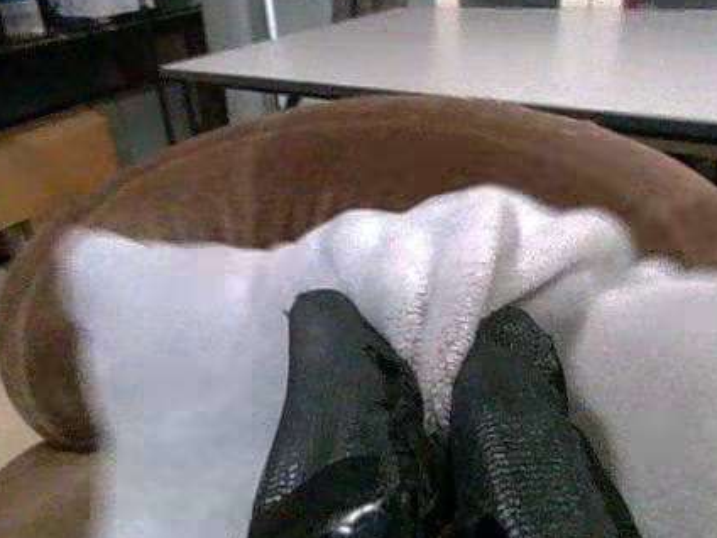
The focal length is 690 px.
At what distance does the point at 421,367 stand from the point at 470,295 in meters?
0.011

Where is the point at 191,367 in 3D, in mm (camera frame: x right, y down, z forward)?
(-30, 18, 123)

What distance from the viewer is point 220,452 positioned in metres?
0.115

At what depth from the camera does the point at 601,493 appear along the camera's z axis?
61 mm

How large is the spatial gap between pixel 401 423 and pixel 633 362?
0.038 metres

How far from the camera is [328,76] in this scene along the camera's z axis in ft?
3.150

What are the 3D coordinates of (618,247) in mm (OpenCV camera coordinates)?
(38, -3, 100)

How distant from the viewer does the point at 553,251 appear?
93 millimetres

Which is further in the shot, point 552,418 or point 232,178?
point 232,178

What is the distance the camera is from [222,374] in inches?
4.71

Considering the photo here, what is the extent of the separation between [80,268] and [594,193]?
52.5cm

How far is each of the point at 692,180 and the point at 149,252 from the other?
544 millimetres

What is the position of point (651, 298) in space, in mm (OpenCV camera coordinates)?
(39, 4, 92)

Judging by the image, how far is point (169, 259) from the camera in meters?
0.133

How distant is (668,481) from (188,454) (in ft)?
0.252

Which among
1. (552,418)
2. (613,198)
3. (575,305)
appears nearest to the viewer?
(552,418)

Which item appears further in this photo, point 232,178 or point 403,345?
point 232,178

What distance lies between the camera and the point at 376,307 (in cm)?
8.4

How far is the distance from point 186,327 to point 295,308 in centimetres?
4.6

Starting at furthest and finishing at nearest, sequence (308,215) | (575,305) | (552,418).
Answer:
(308,215), (575,305), (552,418)

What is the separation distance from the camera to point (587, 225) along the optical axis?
0.322 feet

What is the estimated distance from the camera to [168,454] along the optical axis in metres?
0.120

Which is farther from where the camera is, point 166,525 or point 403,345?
point 166,525
